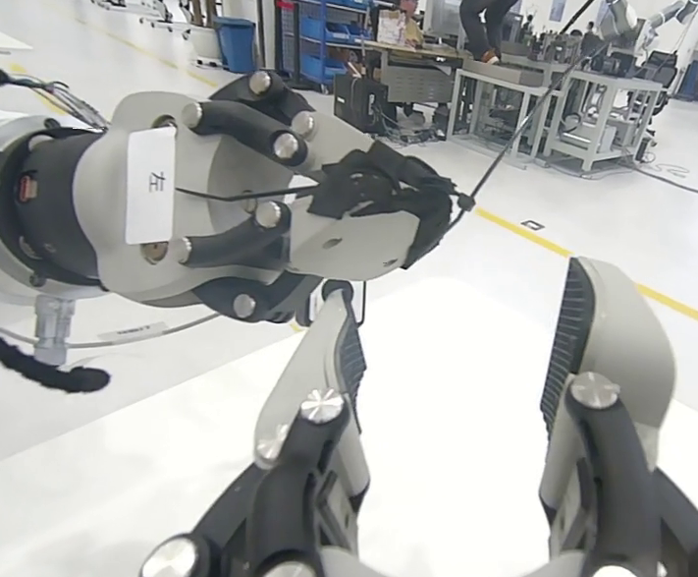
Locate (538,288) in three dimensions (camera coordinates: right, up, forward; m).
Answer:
(0.911, 0.000, 1.948)

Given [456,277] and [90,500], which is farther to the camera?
[456,277]

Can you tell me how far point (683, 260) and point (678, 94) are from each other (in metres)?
5.092

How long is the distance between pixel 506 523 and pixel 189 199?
1.070ft

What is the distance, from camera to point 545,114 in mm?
3615

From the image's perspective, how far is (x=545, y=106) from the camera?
11.738ft

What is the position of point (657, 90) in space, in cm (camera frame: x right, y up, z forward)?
(279.1, 181.4, 342.6)

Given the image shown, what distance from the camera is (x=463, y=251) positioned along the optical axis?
7.320 feet

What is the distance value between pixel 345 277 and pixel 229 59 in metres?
5.594

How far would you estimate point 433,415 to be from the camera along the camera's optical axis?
0.427m

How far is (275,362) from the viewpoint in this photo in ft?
1.618

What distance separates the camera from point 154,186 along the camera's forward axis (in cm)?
16.7

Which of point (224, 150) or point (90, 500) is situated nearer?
point (224, 150)

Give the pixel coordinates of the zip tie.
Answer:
(492, 173)

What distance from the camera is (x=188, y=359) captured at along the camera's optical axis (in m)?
1.457

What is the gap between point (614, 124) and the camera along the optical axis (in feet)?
11.557

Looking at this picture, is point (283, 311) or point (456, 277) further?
point (456, 277)

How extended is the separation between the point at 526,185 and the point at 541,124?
0.873 meters
